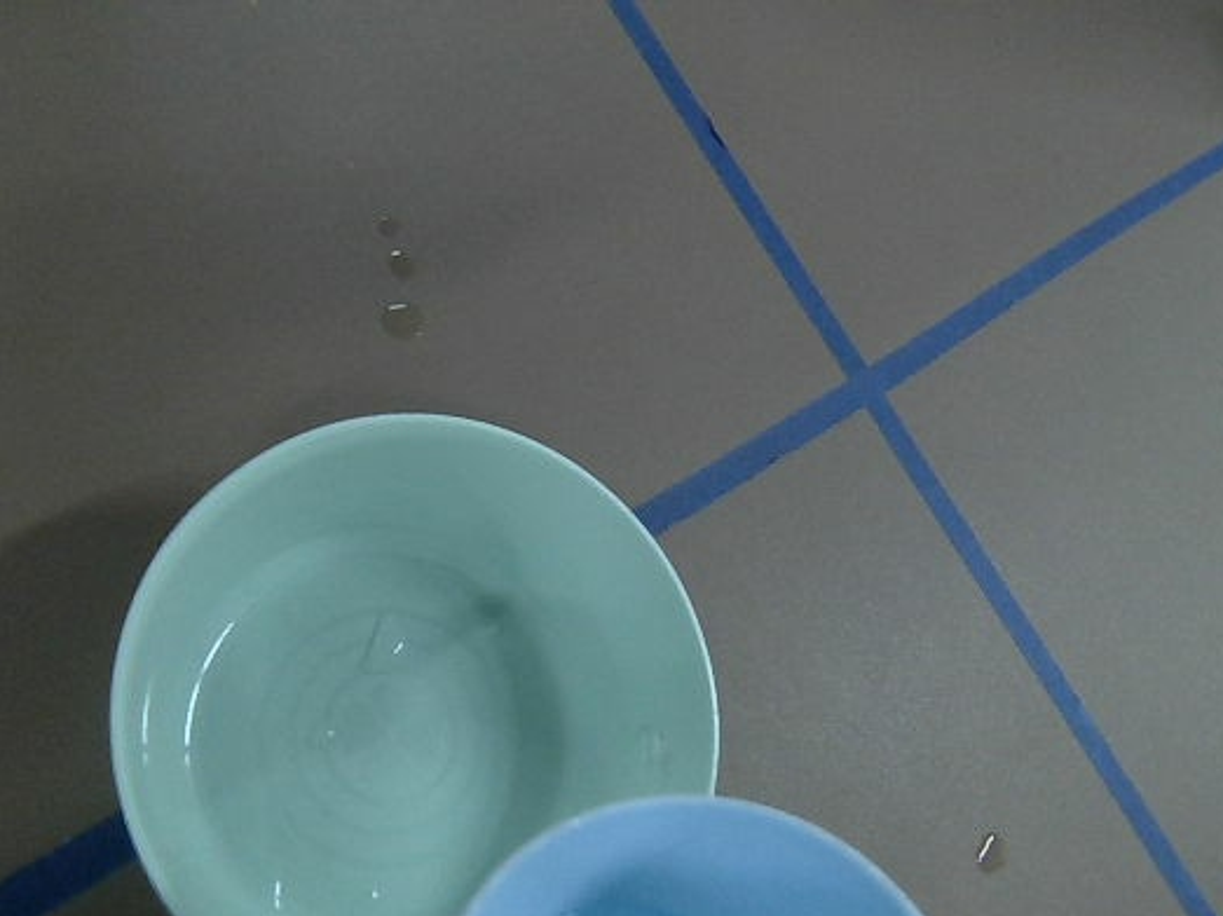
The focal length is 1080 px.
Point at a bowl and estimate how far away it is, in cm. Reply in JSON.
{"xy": [406, 650], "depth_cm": 24.8}
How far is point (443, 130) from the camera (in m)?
0.30
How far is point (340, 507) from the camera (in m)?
0.23
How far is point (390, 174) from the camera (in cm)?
28.8
